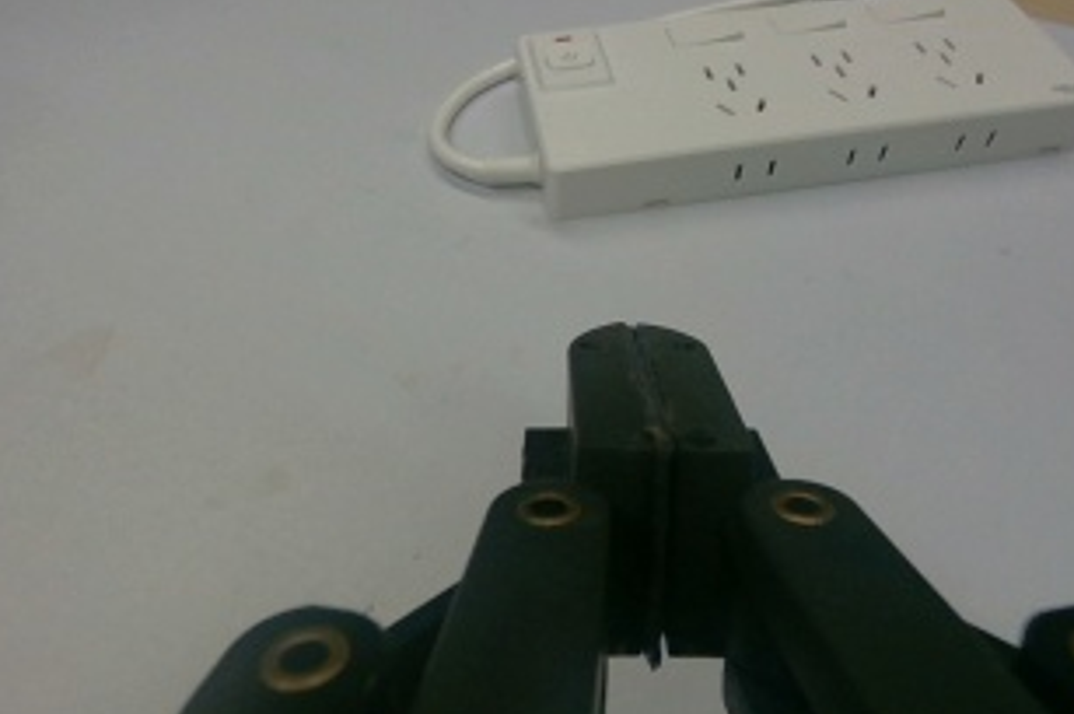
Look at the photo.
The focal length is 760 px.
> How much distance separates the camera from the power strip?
28.5 cm
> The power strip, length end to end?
21.1 cm
